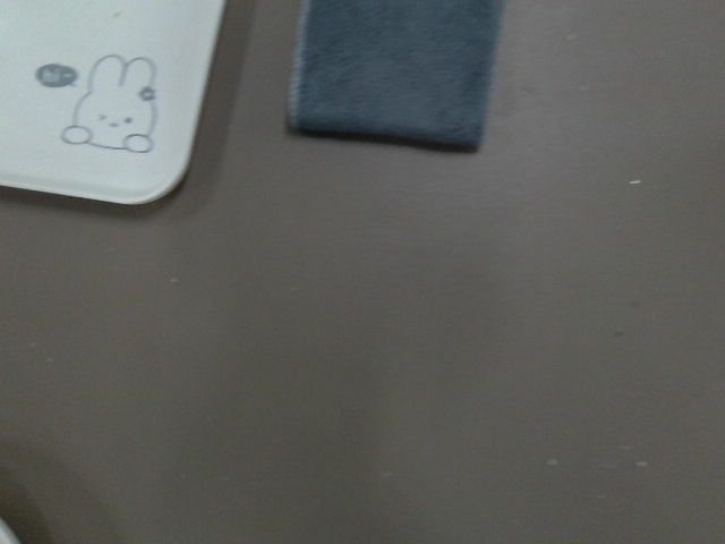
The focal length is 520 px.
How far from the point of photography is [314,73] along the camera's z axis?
0.326 m

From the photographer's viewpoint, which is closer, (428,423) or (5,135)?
(428,423)

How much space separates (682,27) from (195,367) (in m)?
0.368

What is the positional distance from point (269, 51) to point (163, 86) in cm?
7.0

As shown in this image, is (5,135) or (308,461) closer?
(308,461)

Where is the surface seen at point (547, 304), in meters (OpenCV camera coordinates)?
(0.108, 0.020, 0.308)

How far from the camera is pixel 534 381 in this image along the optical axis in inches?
11.90

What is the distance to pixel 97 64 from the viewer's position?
33.6cm

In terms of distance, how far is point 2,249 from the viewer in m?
0.324

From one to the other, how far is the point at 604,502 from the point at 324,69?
30.2cm

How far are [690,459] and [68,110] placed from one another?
42.8 centimetres

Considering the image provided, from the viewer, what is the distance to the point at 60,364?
313 millimetres

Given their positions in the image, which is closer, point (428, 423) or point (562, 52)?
point (428, 423)

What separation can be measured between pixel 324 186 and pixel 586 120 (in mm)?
166

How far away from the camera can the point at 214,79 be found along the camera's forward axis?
33.4 cm

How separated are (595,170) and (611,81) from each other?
59 mm

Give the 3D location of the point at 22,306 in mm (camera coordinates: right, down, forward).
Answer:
(-209, 22, 319)

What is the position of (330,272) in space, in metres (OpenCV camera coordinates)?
(-0.020, 0.001, 0.315)

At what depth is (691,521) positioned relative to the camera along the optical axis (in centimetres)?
28.9

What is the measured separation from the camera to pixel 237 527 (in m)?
0.298

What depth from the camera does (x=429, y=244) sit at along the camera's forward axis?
1.034 feet
